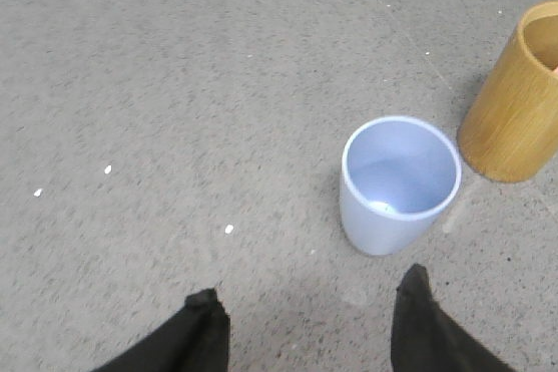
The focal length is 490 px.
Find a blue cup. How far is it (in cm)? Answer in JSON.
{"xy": [402, 164], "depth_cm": 37.2}
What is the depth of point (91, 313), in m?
0.38
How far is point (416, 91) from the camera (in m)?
0.48
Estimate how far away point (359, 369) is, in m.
0.37
